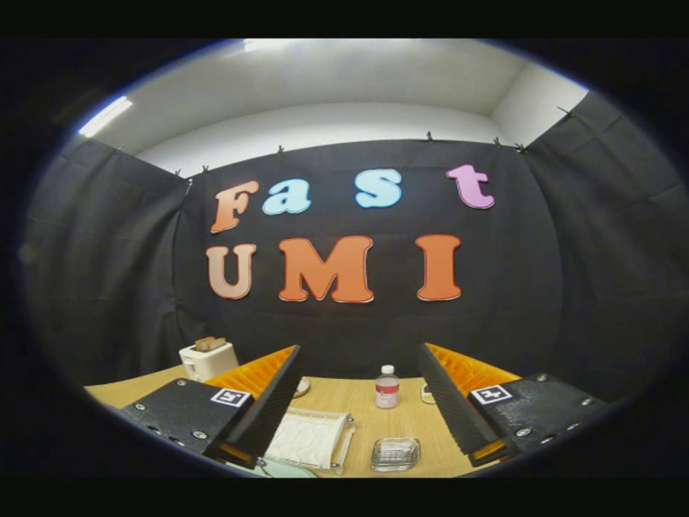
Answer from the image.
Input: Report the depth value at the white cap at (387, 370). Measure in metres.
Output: 0.50 m
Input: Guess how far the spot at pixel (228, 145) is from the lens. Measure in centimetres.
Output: 100 cm
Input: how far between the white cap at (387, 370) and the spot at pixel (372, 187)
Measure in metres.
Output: 0.68 m
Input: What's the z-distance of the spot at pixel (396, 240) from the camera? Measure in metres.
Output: 0.71 m
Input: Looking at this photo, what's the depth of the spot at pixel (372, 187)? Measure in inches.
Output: 30 in
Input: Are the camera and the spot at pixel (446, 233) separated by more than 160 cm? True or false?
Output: false
